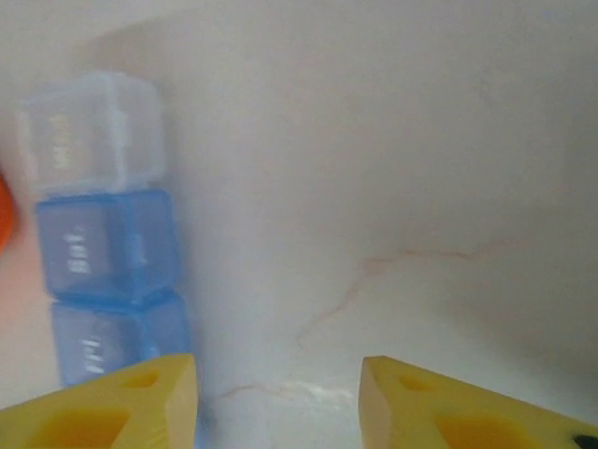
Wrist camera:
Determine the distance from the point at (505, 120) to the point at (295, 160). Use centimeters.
4.6 cm
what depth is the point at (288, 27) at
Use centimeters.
11.3 cm
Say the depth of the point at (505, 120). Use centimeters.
9.5 cm
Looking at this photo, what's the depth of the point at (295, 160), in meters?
0.119 m
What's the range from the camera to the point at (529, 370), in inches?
4.0 in
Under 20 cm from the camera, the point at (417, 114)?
Yep
